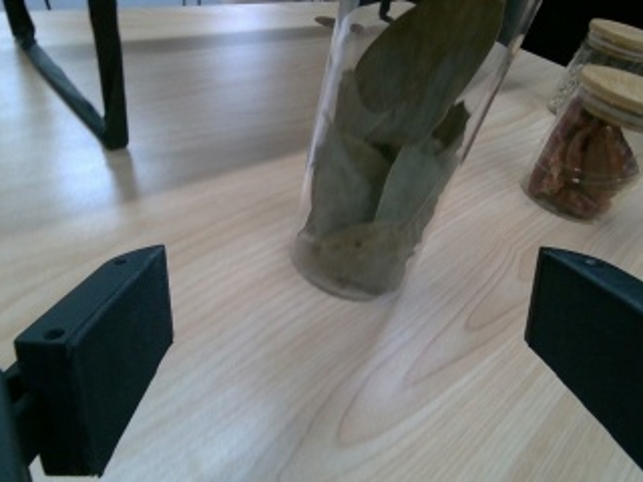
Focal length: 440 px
Is point column 429, row 157 nearer than 50cm to the camera or not? Write 1 for yes and 0 for no. 1
Is point column 177, row 456 farther from the camera than point column 485, row 235, or is it the other way around? point column 485, row 235
I want to know how far point column 284, row 288 is from point column 177, row 456. Roughly is fine. 11cm
Distance of point column 216, row 298 from the lens? Roughly is fine. 24cm
What is the direct line distance between point column 485, row 235 and point column 73, row 242? Roughly is fine. 28cm
please estimate depth for point column 298, row 266
Roughly is fine. 27cm
How far is it from point column 429, row 157 over to point column 298, row 266? Roughly is fine. 10cm
